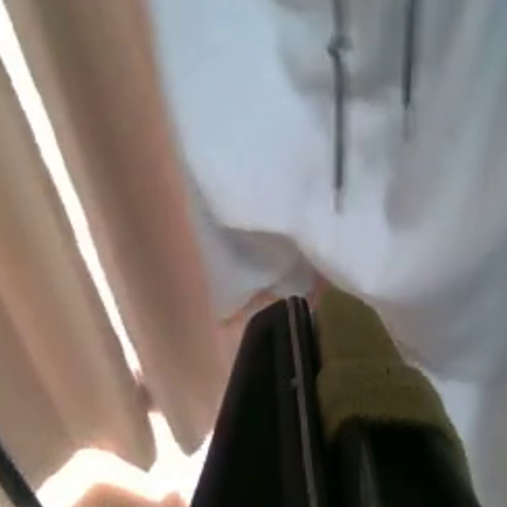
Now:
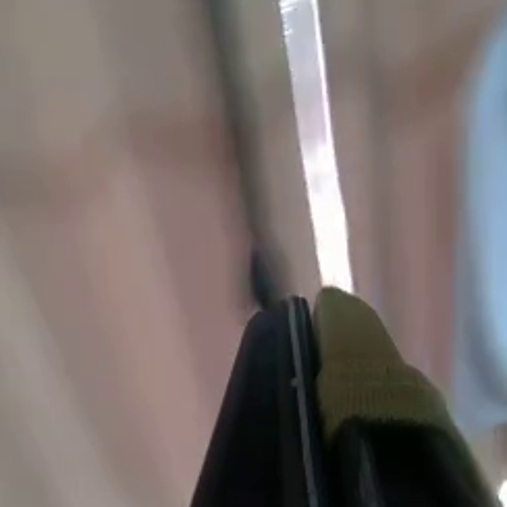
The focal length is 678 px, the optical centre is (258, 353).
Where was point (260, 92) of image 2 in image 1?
out of view
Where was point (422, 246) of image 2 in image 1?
[129, 67]
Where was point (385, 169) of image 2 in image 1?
out of view
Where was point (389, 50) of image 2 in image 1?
out of view
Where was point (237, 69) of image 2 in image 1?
out of view
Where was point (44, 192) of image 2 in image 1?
out of view
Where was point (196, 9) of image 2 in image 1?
out of view
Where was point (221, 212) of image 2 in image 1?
out of view
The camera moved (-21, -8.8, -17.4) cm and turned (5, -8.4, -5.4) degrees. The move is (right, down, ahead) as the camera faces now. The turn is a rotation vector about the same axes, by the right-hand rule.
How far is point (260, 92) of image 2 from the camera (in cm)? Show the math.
In image 1: out of view, so can't triangulate
Depth by eye ≈ 69.1 cm
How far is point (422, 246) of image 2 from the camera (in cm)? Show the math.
In image 1: (129, 67)
Lens distortion: small
With the camera's turn undone = (129, 67) rotated by (-5, 8.4, 5.4) degrees = (256, 132)
Disparity in x = 256 − 422 = -166 px
Pixels from centre = 256 − 258 = -2 px
Depth = (focal length × move right − pixels from centre × move ahead) ÷ disparity = (678 × (-21) − (-2) × (-17.4)) ÷ (-166) = (-14238 − 34.8) ÷ (-166) = -14272.8 ÷ (-166) = 86.0 cm
